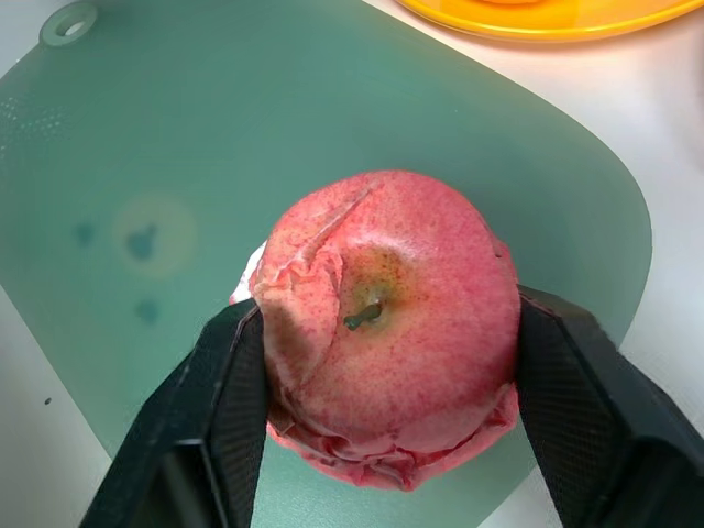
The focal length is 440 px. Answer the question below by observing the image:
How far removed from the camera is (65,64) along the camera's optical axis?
23.9cm

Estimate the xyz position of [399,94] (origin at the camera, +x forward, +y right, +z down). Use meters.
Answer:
(0.192, 0.024, -0.075)

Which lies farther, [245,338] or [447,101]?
[447,101]

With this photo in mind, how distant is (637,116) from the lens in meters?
0.170

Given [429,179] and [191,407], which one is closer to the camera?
[191,407]

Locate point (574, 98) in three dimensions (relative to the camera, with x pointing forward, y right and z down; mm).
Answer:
(177, 94, -68)

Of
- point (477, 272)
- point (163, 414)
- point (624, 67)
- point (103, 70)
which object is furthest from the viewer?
point (103, 70)

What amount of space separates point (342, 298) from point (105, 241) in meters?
0.151

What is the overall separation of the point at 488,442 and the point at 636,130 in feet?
0.473

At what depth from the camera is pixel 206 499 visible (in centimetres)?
6.2

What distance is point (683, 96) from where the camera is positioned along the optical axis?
0.169 m

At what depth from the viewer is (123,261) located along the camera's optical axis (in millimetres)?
188

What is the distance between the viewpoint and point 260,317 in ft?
0.293

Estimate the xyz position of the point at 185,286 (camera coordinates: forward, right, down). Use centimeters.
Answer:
(17.8, -6.6, 1.0)

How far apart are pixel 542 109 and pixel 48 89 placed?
9.90 inches

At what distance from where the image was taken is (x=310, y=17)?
219mm

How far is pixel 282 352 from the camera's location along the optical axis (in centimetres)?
8.8

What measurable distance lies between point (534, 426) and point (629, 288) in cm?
9.3

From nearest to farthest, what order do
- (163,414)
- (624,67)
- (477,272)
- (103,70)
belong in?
(163,414) → (477,272) → (624,67) → (103,70)

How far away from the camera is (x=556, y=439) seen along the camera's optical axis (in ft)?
0.238

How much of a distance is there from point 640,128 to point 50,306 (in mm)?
255

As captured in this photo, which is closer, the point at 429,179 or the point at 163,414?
the point at 163,414

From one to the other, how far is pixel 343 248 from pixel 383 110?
119 millimetres
